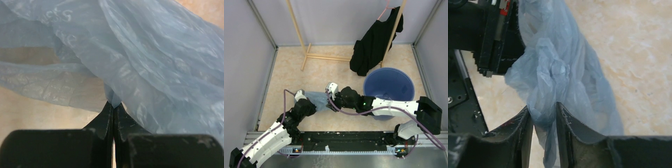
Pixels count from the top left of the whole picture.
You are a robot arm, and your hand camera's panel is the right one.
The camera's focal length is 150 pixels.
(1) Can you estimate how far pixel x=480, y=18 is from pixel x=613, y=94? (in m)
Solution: approximately 0.254 meters
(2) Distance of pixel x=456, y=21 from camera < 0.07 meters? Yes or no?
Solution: no
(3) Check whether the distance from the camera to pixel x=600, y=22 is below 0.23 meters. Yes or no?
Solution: no
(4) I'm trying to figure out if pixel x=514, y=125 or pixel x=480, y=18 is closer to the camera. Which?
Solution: pixel x=514, y=125
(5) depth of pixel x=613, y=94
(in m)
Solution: approximately 0.300 meters
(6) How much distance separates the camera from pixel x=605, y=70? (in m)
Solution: approximately 0.315 meters
